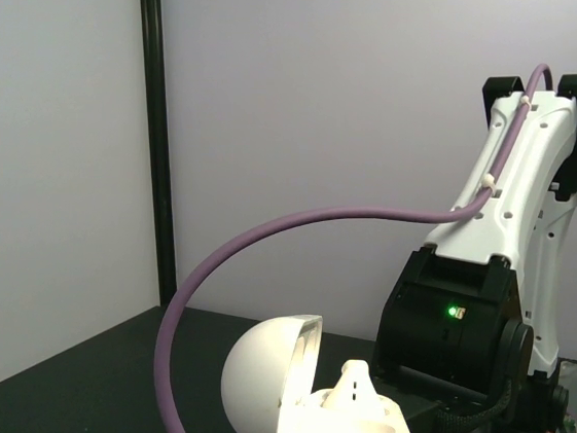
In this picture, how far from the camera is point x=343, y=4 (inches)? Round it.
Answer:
32 in
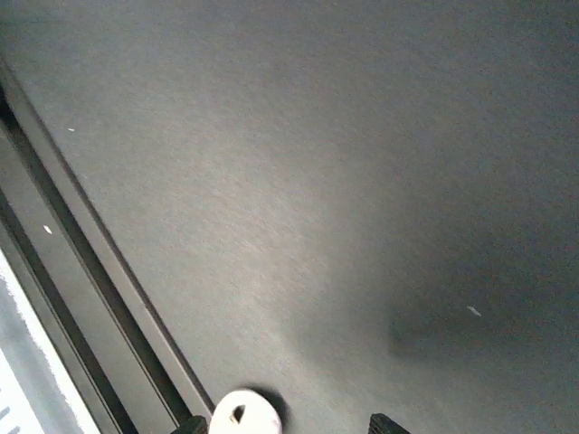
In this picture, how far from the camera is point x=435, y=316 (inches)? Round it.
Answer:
5 in
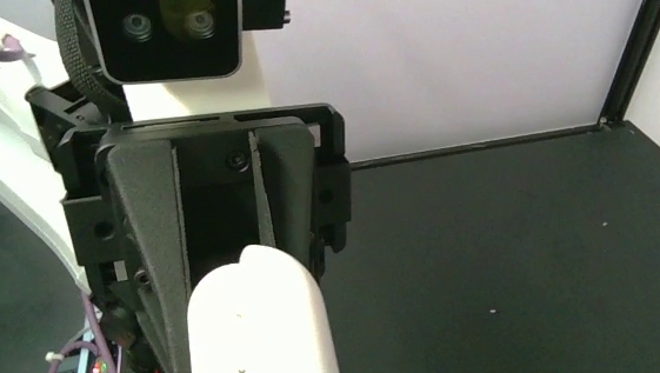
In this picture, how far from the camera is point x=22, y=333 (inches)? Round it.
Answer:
22 in
